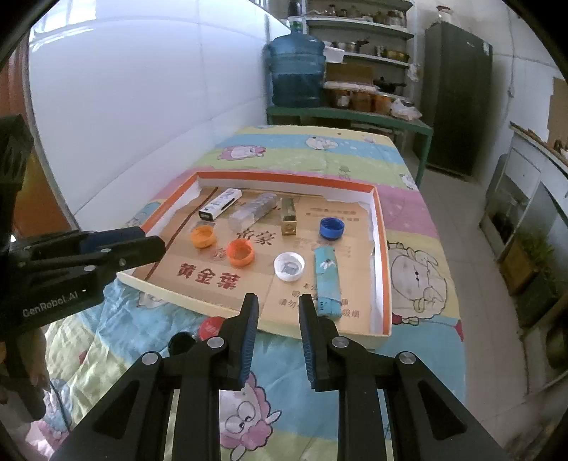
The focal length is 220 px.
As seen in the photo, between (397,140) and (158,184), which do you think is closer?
(158,184)

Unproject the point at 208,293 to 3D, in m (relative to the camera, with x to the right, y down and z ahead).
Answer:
(-0.077, 0.065, 0.211)

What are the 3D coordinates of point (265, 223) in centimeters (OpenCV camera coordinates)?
(-2.4, -0.9, 28.5)

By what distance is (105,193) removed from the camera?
270 mm

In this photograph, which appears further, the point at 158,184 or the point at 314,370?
the point at 158,184

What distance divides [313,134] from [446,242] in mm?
963

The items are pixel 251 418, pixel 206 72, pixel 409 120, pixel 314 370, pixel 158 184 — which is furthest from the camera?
pixel 409 120

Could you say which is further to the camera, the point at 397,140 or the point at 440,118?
the point at 397,140

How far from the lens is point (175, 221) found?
0.974 ft

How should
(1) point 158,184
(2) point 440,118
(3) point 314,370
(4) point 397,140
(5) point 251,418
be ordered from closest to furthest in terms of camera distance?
(3) point 314,370, (5) point 251,418, (1) point 158,184, (2) point 440,118, (4) point 397,140

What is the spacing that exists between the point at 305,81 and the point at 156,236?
1057 mm

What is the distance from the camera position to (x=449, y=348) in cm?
14.7

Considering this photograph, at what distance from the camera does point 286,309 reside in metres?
0.197

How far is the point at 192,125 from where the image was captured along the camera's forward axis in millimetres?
470

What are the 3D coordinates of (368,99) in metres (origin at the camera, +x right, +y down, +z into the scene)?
(0.409, -0.640, 0.876)

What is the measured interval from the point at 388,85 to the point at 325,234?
213.2 cm

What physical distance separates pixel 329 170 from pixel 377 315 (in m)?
0.304

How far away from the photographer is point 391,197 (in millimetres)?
342

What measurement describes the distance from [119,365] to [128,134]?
361 mm

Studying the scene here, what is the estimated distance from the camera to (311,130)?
642 millimetres

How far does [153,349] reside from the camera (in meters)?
0.161

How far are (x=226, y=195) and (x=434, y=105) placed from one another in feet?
6.582

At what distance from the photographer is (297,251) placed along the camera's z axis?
9.76 inches
